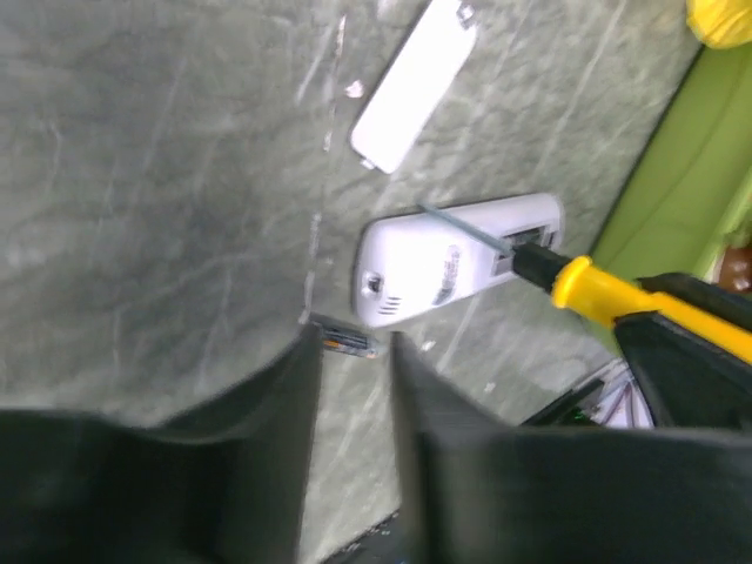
The lateral correction needed for the detached white cover plate located at (435, 53) is to the right.
Depth-wise, along the approach, the detached white cover plate located at (435, 53) lies in front of the fingers by 0.08 m.
